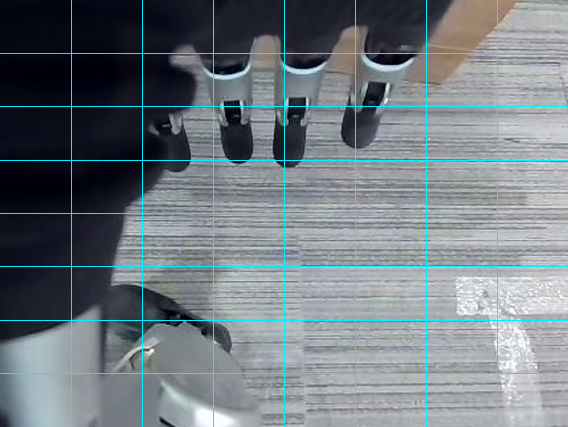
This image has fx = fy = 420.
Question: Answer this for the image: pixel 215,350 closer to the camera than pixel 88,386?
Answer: no

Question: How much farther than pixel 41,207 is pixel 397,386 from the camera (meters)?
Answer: 0.517m

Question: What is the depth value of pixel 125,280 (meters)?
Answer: 0.527m

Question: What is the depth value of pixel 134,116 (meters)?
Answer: 0.057m

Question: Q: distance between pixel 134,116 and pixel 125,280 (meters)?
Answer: 0.516m

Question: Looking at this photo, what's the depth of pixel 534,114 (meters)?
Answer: 0.714m

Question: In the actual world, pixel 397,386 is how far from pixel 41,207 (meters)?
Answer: 0.592m

